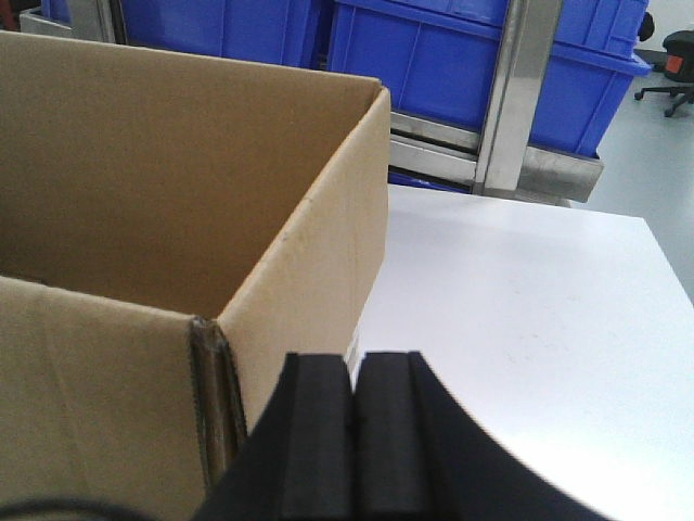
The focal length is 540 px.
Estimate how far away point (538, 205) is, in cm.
81.2
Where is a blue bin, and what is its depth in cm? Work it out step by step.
Pixel: (271, 32)
Opposite edges: (128, 33), (329, 33)
Apparent size = 329 − 128 = 201 px
Physical size ≈ 33.2 cm
Depth = focal length × physical size / apparent size = 540 × 33.2 / 201 = 89.2 cm
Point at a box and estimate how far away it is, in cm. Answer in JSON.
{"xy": [181, 189], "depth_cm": 45.1}
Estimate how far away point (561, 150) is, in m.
0.867
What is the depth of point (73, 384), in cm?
18.2
